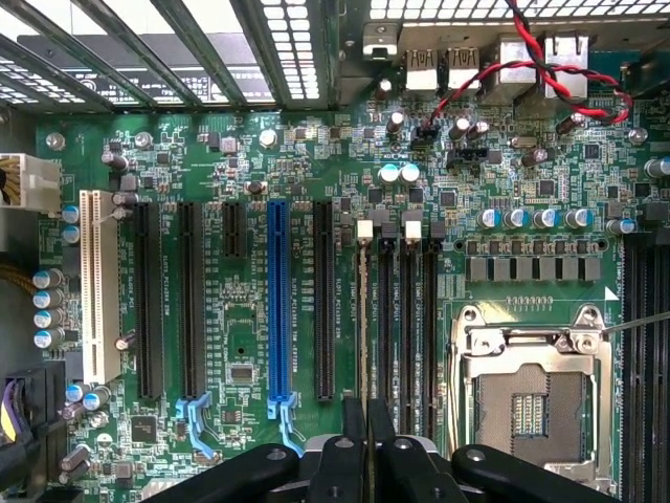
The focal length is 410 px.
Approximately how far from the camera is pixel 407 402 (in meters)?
0.193

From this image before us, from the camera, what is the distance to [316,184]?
193 millimetres

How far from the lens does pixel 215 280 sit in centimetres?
19.4

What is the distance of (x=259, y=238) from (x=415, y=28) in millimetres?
110

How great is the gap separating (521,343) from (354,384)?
0.263 feet

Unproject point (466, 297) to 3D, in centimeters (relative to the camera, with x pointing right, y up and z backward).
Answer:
(6.2, -1.9, -19.3)

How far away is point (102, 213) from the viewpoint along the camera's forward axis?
18.0 cm

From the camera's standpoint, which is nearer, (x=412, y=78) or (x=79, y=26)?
(x=412, y=78)

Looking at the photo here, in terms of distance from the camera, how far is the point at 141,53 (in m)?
0.137

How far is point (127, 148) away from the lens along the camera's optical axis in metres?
0.193

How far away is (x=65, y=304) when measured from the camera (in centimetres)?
19.3

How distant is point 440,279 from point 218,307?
10.5cm

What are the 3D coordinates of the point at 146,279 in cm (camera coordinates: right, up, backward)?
(-8.8, -1.1, -19.1)

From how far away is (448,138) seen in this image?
19.2 cm

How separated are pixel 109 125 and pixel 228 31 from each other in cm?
7.2
